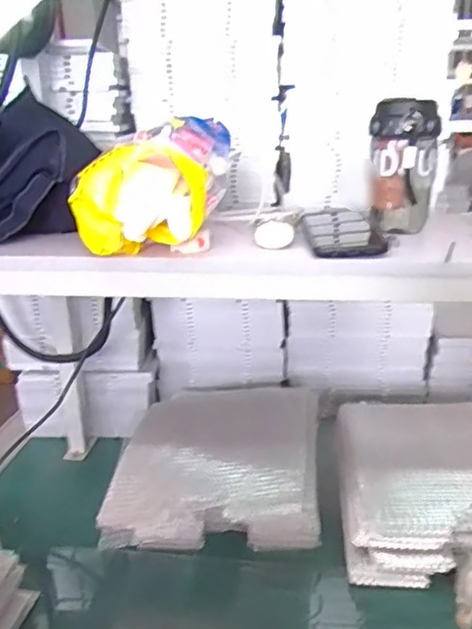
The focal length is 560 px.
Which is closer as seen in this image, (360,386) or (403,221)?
(403,221)

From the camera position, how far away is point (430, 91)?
93.3 cm

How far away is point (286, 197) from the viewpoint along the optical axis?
1.017 metres

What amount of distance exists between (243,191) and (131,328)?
323 millimetres

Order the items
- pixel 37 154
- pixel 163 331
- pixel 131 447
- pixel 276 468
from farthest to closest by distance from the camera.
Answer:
pixel 163 331, pixel 131 447, pixel 276 468, pixel 37 154

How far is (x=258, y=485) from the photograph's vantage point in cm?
74.1

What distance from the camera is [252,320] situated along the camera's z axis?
1089mm

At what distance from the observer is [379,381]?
1145 mm

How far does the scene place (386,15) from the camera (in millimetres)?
915

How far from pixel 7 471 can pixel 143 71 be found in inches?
29.66

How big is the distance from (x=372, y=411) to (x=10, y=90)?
753mm

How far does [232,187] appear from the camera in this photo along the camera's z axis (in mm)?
996

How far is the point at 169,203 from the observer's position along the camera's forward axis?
0.588 meters

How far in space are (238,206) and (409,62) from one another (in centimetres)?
36.6

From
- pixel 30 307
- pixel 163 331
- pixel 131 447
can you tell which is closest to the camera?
pixel 131 447

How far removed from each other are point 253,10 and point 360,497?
776 millimetres

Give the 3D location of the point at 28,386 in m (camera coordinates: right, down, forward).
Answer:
(-0.389, 0.135, 1.063)

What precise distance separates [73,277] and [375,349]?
26.46 inches

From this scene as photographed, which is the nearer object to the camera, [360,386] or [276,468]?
[276,468]

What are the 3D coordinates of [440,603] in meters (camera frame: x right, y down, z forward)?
(0.275, 0.388, 0.749)

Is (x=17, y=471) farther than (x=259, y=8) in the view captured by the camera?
Yes

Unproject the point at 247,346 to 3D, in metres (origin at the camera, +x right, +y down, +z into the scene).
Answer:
(0.024, 0.064, 1.111)

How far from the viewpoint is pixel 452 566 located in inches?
29.01
